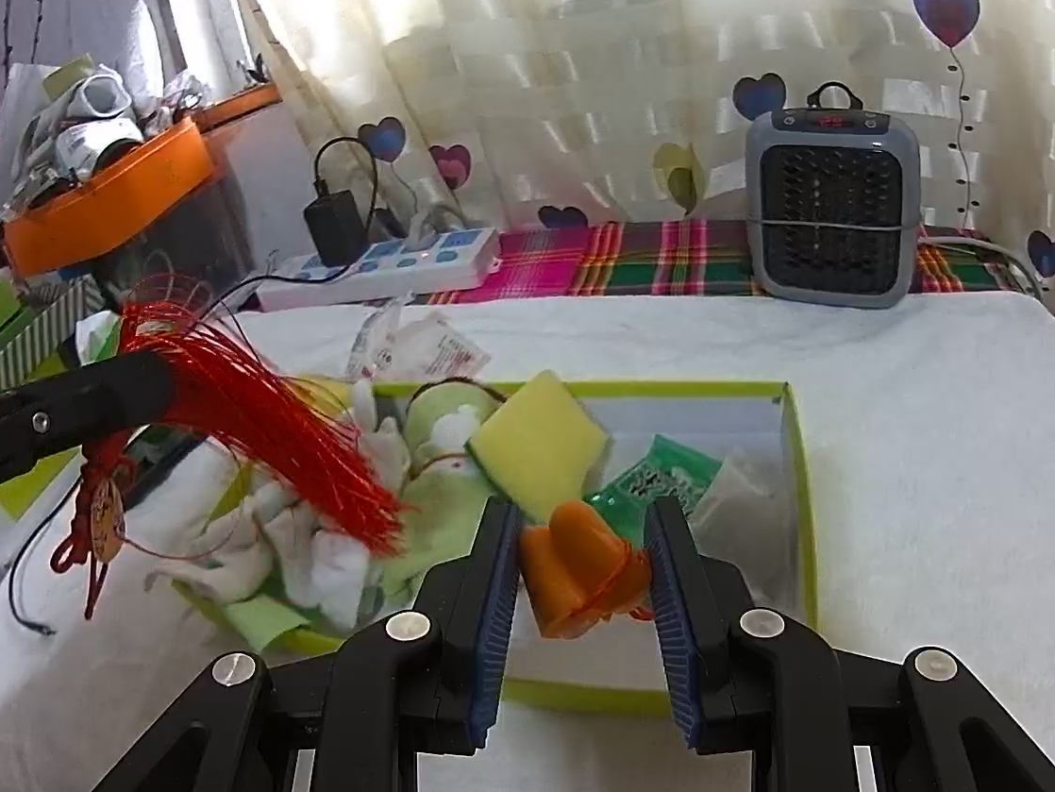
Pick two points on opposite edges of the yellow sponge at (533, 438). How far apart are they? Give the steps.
Actual size ≈ 5.1 cm
Endpoints: (502, 405), (585, 492)
Apparent size = √((585 − 502)² + (492 − 405)²) = 120 px
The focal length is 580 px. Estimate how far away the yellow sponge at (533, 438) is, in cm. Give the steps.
Depth = focal length × actual size ÷ apparent size = 580 × 5.1 ÷ 120 = 24.6 cm
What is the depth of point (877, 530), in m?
0.22
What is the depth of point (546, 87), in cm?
45.2
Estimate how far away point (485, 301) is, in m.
0.47
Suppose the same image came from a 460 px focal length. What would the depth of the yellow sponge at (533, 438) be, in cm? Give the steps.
Depth = focal length × actual size ÷ apparent size = 460 × 5.1 ÷ 120 = 19.6 cm
